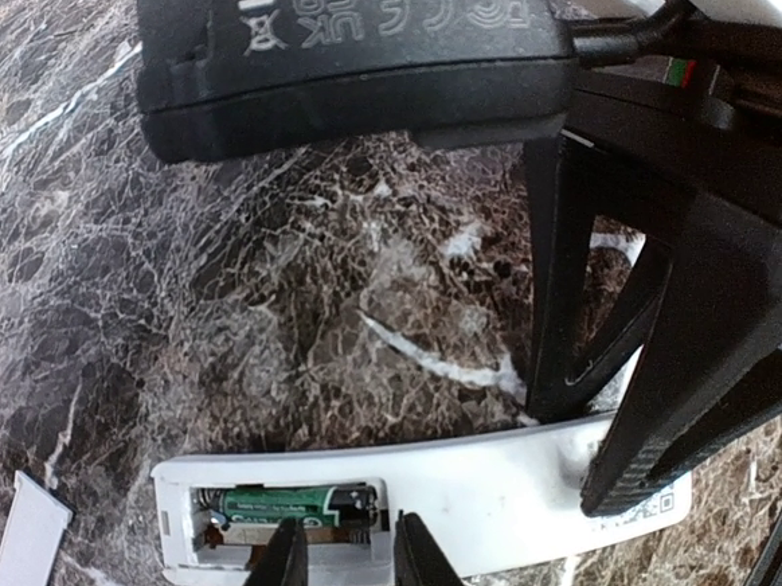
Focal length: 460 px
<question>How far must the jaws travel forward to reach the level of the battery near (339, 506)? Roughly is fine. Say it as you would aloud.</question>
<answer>Nine millimetres</answer>
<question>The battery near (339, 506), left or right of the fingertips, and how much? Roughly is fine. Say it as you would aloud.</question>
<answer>Left by three millimetres</answer>
